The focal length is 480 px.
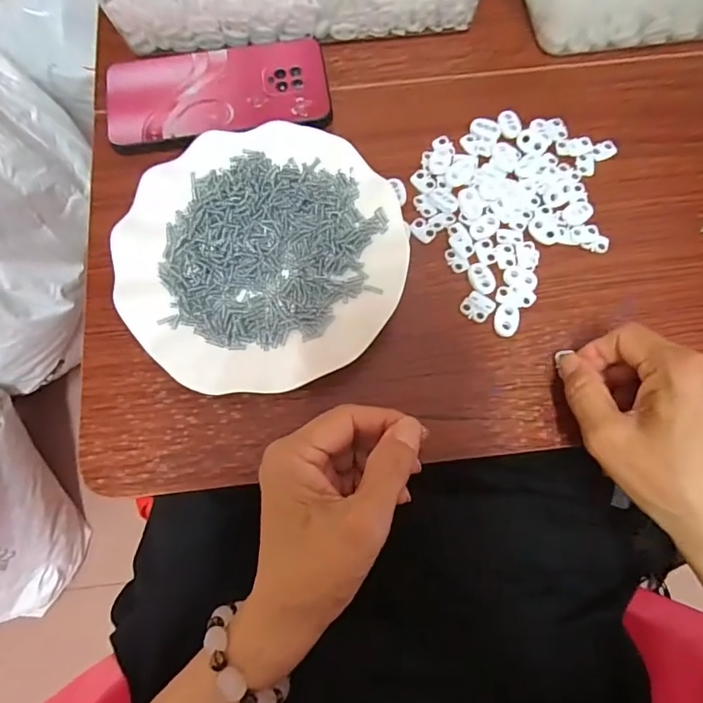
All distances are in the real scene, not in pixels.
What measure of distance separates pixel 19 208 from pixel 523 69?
544 millimetres

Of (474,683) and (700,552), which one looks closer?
(700,552)

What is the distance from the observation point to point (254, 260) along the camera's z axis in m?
0.322

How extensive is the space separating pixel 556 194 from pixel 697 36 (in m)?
0.188

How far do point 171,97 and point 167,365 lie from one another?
0.695 ft

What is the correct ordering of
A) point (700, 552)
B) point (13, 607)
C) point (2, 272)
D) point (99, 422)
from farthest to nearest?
point (13, 607)
point (2, 272)
point (99, 422)
point (700, 552)

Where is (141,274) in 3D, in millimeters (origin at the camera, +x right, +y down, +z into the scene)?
(-135, -50, 310)

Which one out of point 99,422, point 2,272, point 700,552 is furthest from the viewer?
point 2,272

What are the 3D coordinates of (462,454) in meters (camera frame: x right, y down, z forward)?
(0.071, 0.065, 0.306)

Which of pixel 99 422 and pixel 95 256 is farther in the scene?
pixel 95 256

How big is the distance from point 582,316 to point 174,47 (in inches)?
14.55

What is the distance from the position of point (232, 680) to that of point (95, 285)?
0.256m

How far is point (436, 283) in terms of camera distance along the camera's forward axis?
0.329m

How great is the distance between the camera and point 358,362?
30.8cm

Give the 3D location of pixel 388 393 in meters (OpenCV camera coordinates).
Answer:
(0.024, 0.027, 0.309)

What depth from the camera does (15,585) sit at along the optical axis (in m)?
0.662

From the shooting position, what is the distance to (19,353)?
2.101 ft

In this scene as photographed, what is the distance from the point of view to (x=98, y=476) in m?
0.293

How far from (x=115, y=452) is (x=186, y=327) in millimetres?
88

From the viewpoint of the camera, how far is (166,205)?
0.325 m

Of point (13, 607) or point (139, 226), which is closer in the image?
point (139, 226)

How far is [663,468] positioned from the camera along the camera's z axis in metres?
0.232

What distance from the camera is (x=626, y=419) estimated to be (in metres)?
0.253
